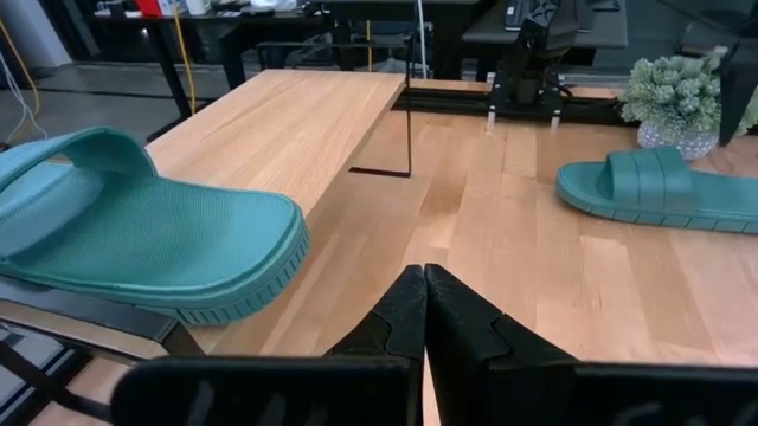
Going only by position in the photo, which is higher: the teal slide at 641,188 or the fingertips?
the teal slide at 641,188

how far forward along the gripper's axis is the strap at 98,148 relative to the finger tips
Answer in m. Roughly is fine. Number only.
0.15

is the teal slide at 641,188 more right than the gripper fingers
yep

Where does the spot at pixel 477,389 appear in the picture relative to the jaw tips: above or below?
below

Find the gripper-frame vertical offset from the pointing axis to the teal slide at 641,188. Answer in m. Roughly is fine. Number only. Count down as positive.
0.06

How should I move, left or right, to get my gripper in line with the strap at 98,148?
left

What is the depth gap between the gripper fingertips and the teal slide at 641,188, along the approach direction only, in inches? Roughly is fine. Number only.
12

